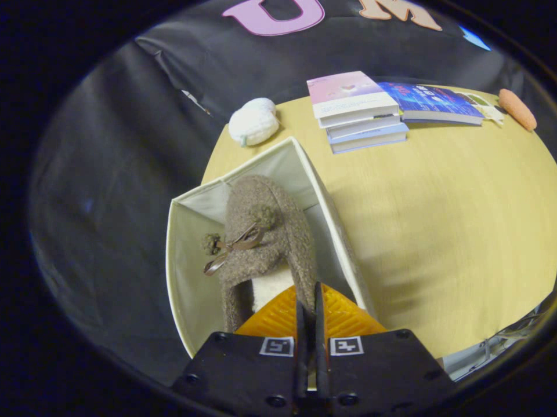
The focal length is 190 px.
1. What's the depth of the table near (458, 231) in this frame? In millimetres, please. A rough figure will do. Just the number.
203
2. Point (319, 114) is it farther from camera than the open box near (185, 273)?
yes
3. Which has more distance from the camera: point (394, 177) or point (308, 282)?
point (394, 177)
